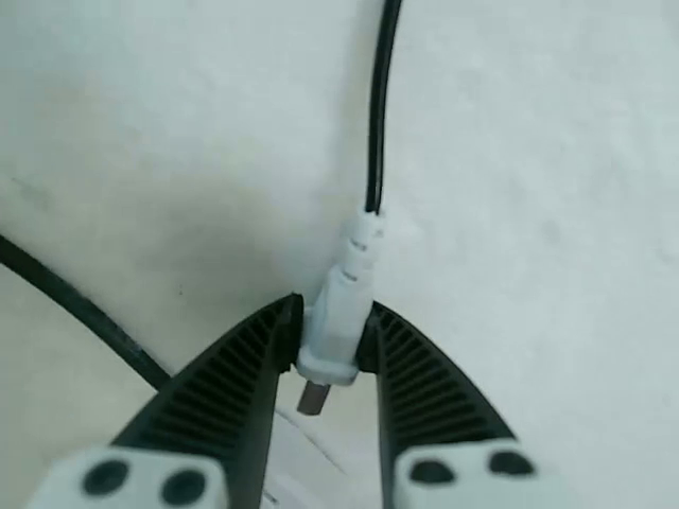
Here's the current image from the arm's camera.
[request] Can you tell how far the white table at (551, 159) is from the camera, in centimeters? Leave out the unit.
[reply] 11.0
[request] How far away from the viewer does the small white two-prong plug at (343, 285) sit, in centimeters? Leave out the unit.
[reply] 11.8
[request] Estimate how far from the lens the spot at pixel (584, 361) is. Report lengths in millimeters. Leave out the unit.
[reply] 137
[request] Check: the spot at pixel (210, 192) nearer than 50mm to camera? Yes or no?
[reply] No
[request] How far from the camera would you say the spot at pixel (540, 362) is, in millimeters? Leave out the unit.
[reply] 137
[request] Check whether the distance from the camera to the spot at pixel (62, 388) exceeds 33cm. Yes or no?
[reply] No
